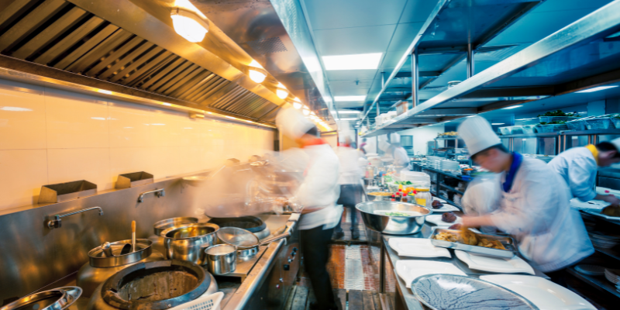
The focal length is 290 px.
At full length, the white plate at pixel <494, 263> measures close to 0.4 m.
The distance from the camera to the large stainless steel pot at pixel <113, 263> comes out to 1.2 m.
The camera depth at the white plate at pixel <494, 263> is 1.3 m.
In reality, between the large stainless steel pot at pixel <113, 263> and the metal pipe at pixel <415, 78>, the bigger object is the metal pipe.
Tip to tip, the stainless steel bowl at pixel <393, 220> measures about 0.4 m.
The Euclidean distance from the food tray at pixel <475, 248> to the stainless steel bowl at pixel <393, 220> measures 0.4 m.
